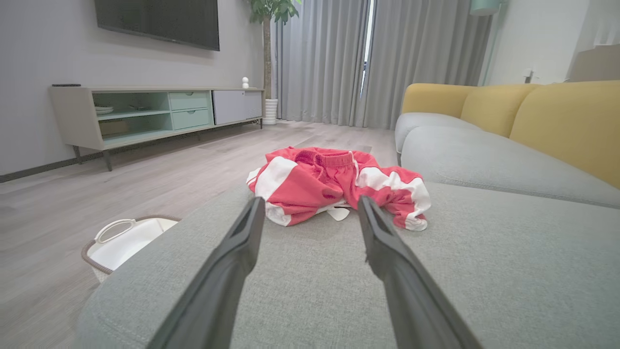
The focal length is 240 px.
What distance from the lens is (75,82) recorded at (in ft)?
4.81

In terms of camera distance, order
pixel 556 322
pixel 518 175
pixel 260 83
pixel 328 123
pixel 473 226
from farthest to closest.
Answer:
pixel 328 123 > pixel 260 83 > pixel 518 175 > pixel 473 226 > pixel 556 322

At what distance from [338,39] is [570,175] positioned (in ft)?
11.51

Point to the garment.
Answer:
(334, 182)

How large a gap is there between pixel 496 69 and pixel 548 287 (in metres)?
3.26

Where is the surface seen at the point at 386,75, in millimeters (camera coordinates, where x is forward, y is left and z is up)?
(3409, -1104, 1597)

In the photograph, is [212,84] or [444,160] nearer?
[444,160]

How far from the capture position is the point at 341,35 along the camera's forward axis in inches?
134.41

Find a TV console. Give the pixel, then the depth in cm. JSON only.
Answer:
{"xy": [154, 114], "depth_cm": 183.8}

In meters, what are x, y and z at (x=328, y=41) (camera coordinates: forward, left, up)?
(3.502, -0.269, 2.145)

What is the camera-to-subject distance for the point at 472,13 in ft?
8.56

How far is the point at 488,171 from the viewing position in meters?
0.68

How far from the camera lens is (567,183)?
0.61 m

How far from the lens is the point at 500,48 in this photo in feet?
8.25

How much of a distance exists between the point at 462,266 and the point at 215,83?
2.95 meters

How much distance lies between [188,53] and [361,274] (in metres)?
2.71

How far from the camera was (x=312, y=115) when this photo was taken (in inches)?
154.61

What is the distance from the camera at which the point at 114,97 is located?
1644 mm
